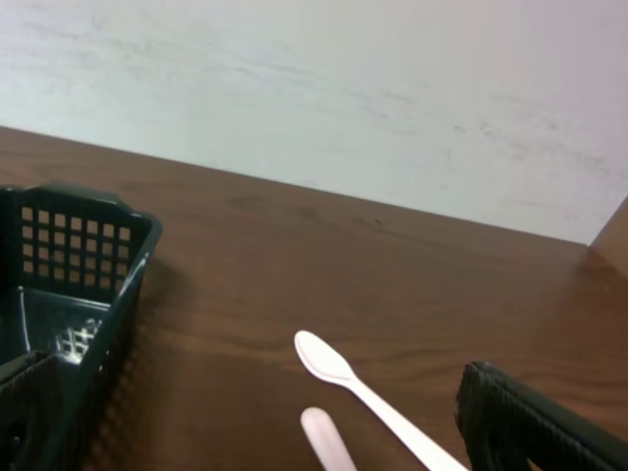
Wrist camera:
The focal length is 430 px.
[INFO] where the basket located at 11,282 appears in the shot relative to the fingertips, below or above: Above
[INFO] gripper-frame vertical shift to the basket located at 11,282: Down 9.7 centimetres
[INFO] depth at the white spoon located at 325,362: 32.9 centimetres
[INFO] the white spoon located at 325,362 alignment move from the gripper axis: Right 5.3 centimetres, then down 15.6 centimetres
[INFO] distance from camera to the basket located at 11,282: 32.3 centimetres
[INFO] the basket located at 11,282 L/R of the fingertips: Left
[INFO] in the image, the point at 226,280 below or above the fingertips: Above
